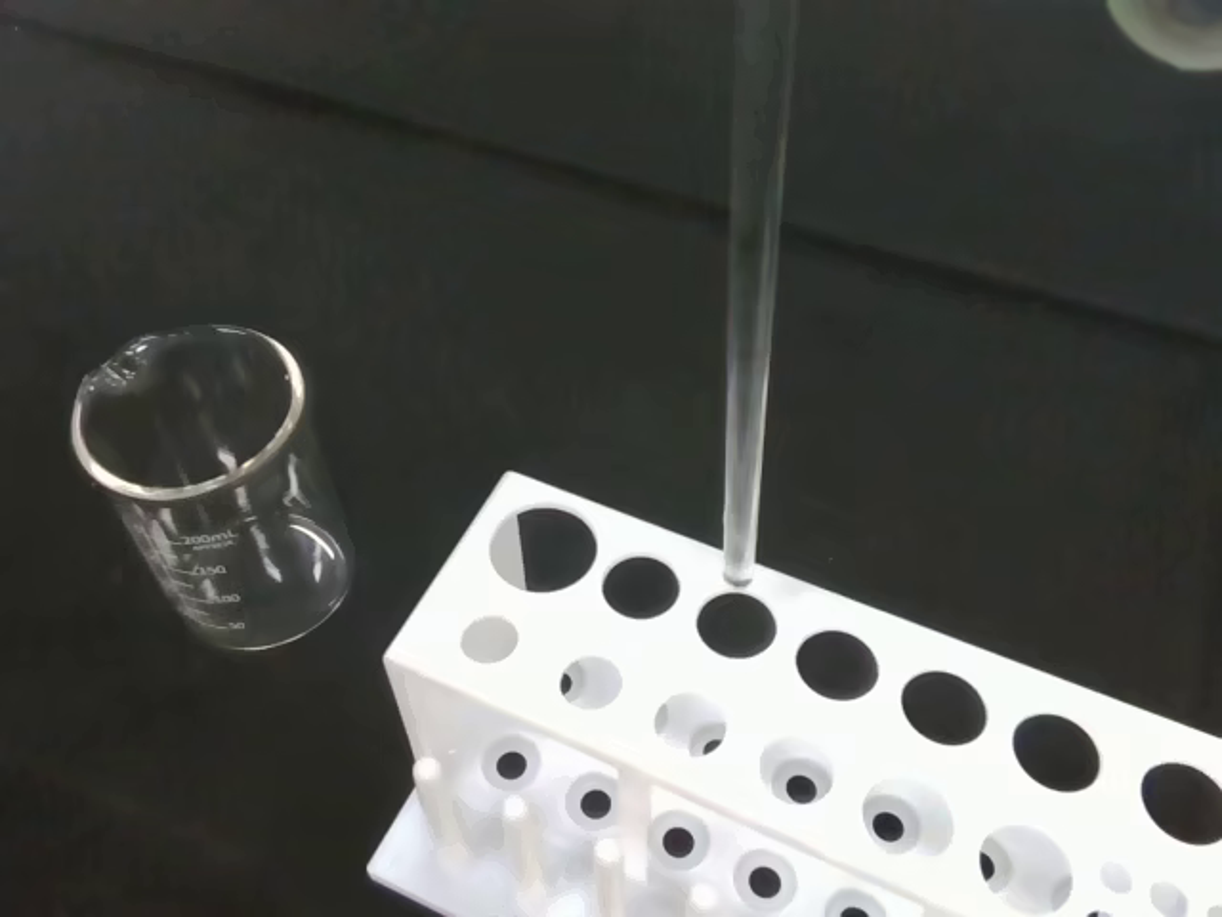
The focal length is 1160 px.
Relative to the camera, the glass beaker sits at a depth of 0.408 meters.
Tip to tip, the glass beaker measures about 0.114 meters.
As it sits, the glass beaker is 0.099 meters tall.
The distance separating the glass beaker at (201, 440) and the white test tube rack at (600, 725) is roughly 0.191 meters.
